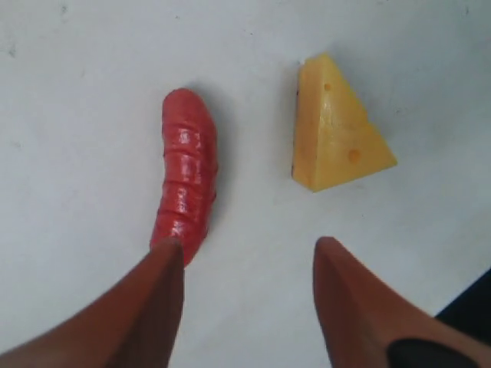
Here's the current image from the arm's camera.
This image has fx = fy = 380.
If the sausage at (188,126) shifted slightly left in the frame, would the horizontal distance between the sausage at (188,126) and the cheese at (340,149) shrink?
No.
Should a hand pushing the cheese at (340,149) toward the gripper rest on its right side, camera's view?
Yes.
